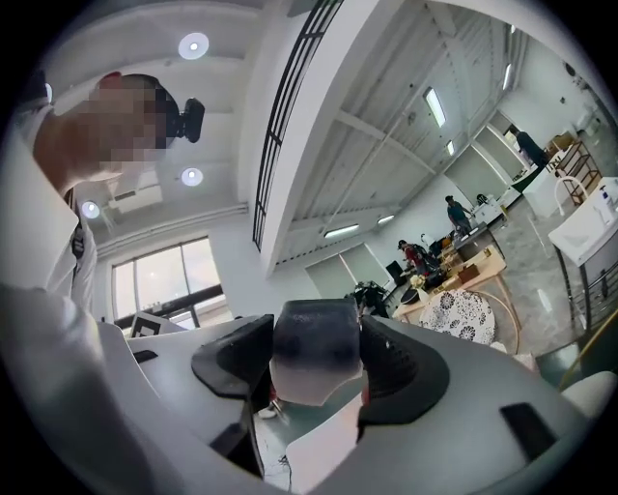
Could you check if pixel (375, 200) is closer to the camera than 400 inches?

yep

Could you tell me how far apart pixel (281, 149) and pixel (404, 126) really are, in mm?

2042 millimeters or so.

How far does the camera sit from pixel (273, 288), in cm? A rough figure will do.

378 centimeters from the camera.

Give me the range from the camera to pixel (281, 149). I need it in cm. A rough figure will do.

153 centimeters or so.

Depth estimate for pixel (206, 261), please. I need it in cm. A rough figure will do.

It's roughly 360 centimeters from the lens.

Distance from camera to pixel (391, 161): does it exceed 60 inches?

yep

